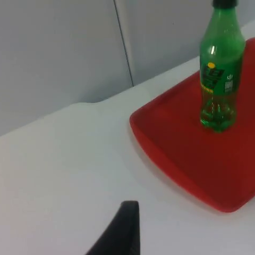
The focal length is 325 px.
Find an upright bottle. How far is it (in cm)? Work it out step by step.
Pixel: (221, 68)
Opposite edges: (199, 62), (242, 68)
Size in the image = √((242 - 199)² + (68 - 62)²) = 43 px
True size ≈ 6.0 cm
Distance = focal length × true size / size in the image = 325 × 6.0 / 43 = 45.3 cm
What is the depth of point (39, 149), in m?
0.599
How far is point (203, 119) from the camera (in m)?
0.570
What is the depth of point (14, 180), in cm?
56.1
